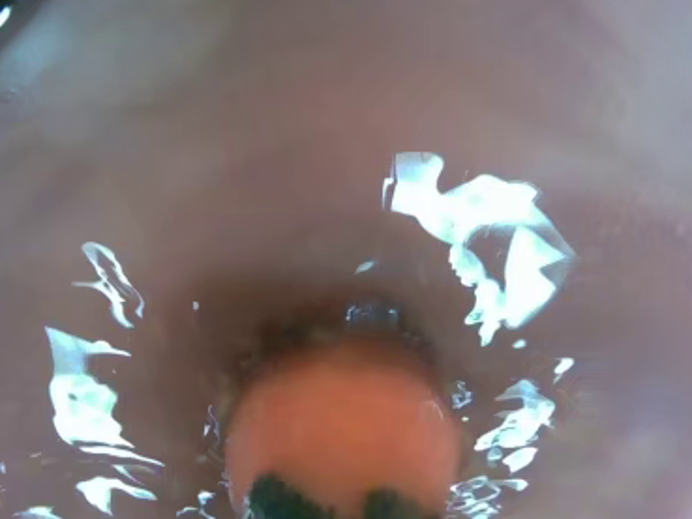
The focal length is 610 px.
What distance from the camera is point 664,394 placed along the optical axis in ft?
0.316

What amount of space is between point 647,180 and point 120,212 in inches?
2.95

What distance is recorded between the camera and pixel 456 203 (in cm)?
8.8

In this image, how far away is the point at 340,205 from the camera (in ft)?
0.286

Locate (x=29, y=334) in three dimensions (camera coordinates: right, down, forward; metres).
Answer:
(-0.046, 0.011, 0.088)

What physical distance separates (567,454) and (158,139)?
0.080 m

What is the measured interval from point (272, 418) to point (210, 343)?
15 mm

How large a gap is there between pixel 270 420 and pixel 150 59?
5.1 centimetres

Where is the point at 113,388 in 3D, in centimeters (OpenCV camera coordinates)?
(-3.5, 2.0, 9.2)

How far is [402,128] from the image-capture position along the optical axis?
8.5 centimetres

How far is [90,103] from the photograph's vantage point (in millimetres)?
80

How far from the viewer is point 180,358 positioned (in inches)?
3.59

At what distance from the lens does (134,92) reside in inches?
3.18

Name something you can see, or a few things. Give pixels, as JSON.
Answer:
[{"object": "sponge", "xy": [342, 439]}]

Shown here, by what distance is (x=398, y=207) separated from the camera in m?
0.088
